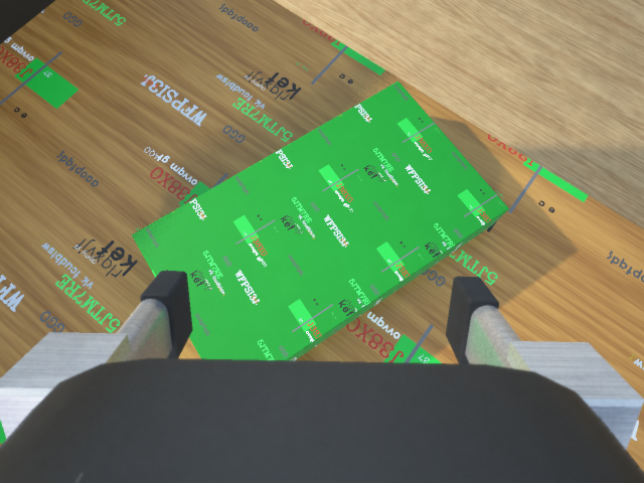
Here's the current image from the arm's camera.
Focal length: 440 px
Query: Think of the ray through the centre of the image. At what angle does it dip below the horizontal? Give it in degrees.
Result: 72
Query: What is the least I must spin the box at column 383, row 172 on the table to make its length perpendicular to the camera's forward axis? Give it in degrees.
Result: 34
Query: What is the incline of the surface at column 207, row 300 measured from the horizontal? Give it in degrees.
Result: 0
